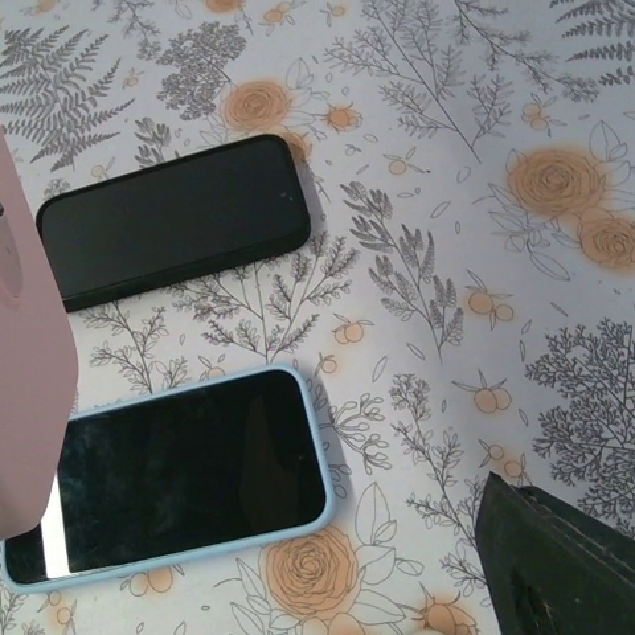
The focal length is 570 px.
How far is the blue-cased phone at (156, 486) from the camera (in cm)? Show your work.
Actual span ~ 7.6 cm
Endpoints: (136, 398), (174, 563)
Span in the image = sqrt((174 - 136)**2 + (563 - 398)**2) = 169 px
Depth = focal length * actual span / span in the image = 570 * 7.6 / 169 = 25.6 cm
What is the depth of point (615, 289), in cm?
25.5
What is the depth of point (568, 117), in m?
0.296
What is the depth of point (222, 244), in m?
0.297
